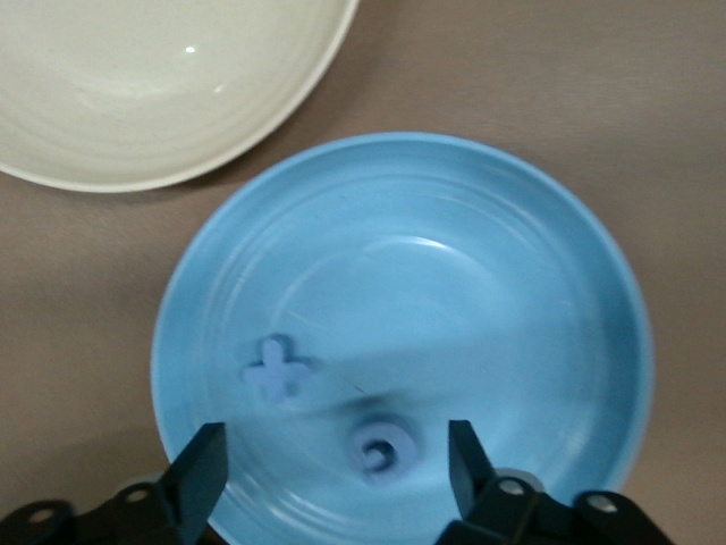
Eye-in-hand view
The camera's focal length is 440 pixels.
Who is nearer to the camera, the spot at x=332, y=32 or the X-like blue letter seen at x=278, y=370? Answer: spot at x=332, y=32
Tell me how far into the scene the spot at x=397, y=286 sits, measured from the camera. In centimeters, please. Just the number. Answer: 19.3
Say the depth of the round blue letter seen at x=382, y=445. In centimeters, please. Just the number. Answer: 20.1
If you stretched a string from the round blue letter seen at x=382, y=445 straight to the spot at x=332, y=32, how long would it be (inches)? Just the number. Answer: 6.9
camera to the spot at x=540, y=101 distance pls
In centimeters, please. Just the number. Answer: 18.8
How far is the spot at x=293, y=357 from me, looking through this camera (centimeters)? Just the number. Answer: 19.8
